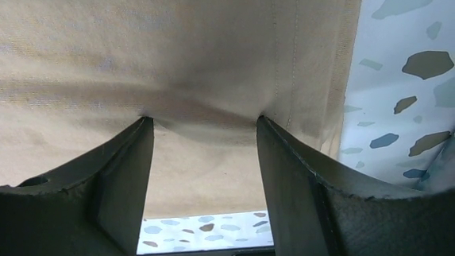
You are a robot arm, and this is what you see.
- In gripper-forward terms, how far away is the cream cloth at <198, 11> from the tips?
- 0.006 meters.
